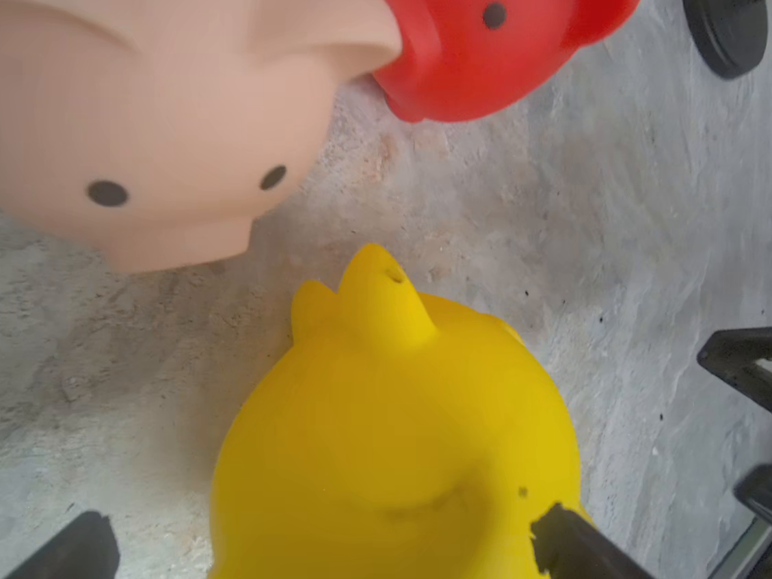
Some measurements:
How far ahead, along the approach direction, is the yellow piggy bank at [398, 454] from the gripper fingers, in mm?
14 mm

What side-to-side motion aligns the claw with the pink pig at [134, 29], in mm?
left: 35 mm

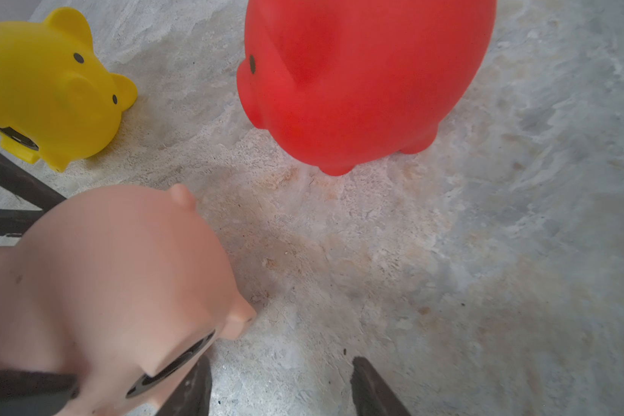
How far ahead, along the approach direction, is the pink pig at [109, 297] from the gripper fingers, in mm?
14 mm

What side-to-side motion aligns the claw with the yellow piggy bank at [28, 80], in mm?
left: 194 mm

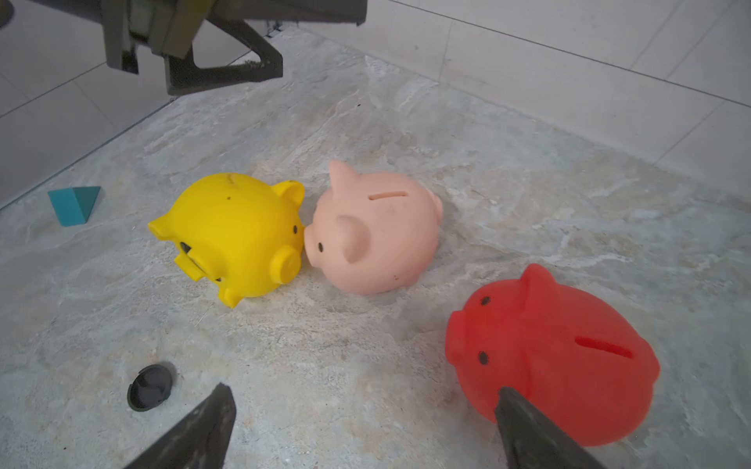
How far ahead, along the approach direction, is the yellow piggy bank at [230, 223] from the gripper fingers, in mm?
134 mm

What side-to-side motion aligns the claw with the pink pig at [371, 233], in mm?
right: 5 mm

